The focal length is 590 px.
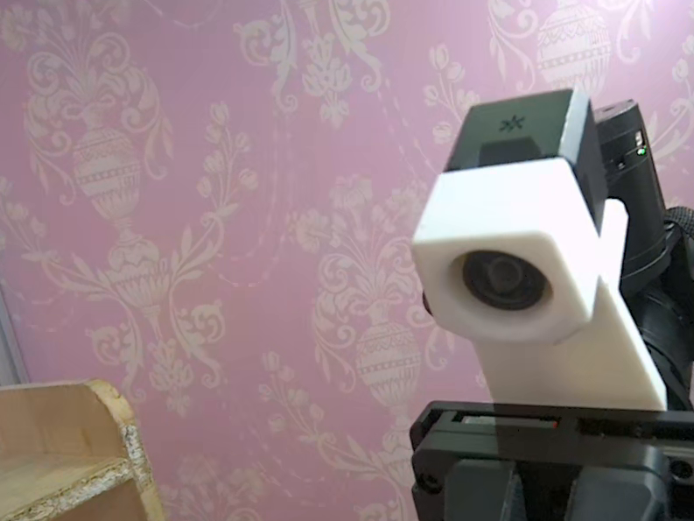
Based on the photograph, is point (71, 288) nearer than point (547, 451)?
No

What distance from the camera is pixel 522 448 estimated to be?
0.488 ft

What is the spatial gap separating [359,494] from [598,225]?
0.68 m

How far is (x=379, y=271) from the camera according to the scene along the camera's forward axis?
0.71 m

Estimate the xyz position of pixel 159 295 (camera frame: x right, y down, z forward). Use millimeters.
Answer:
(-216, 45, 786)

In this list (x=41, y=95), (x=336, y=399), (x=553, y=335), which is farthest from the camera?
(x=41, y=95)

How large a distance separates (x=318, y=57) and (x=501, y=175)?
2.036ft

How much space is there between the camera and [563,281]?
4.19 inches

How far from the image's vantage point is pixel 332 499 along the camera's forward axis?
75.4 centimetres

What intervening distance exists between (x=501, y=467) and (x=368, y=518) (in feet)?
2.13

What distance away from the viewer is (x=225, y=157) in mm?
746

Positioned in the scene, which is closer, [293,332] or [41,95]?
[293,332]

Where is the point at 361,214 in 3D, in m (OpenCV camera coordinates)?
(0.024, -0.048, 0.709)

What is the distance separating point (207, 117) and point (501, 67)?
33.8 cm

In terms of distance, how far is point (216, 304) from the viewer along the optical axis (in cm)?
76.9

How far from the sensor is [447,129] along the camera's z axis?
2.209ft

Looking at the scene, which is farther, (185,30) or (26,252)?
(26,252)

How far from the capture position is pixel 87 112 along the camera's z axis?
2.570 feet

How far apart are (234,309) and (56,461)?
0.30 metres

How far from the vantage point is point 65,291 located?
2.682ft

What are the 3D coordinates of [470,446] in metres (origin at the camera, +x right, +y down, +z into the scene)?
(0.035, 0.048, 0.157)

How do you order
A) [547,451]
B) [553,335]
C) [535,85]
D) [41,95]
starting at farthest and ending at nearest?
[41,95] > [535,85] > [547,451] > [553,335]

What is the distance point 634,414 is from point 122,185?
726 millimetres
